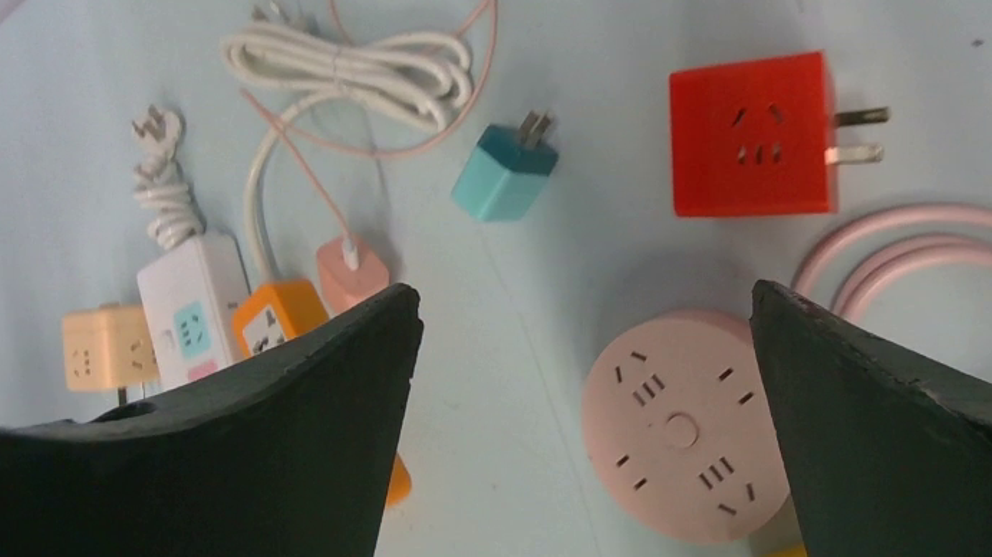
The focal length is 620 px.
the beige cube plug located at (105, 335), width 60 mm.
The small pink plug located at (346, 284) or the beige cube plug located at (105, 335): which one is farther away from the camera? The beige cube plug.
